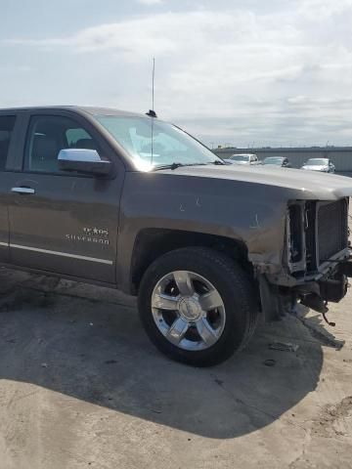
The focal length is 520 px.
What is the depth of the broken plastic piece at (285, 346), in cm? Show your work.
Endpoints: (267, 345), (298, 348)
Physical size ≈ 25.7 cm
Apparent size = √((298 - 267)² + (348 - 345)²) = 31 px
Depth = focal length × physical size / apparent size = 520 × 25.7 / 31 = 431.1 cm
